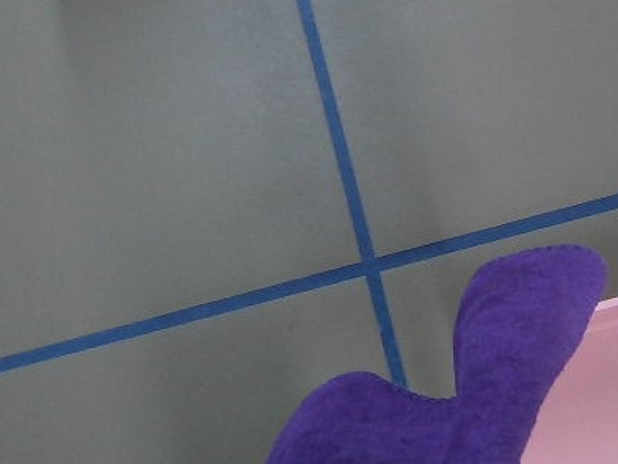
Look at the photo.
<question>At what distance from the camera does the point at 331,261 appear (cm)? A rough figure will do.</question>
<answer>around 50 cm</answer>
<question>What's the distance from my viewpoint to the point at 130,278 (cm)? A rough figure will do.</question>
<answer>around 52 cm</answer>
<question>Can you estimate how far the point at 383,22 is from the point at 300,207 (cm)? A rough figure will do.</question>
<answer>around 15 cm</answer>
